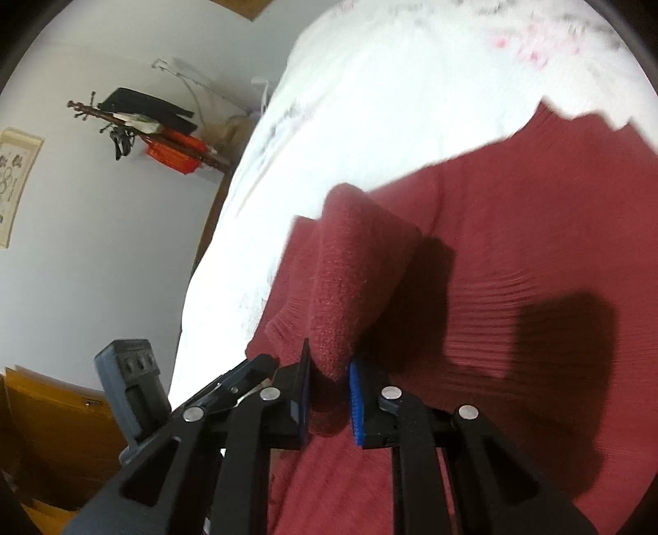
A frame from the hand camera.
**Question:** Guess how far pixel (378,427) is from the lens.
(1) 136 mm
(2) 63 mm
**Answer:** 2

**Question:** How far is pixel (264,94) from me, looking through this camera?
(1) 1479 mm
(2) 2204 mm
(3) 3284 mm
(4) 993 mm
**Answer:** 1

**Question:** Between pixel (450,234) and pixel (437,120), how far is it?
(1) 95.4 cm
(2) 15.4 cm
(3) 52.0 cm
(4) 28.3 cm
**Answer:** 2

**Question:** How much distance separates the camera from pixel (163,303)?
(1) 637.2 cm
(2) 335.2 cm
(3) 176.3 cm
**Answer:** 3

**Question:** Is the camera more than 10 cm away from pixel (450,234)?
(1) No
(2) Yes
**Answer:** 2

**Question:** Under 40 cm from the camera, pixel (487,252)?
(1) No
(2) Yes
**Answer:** 2

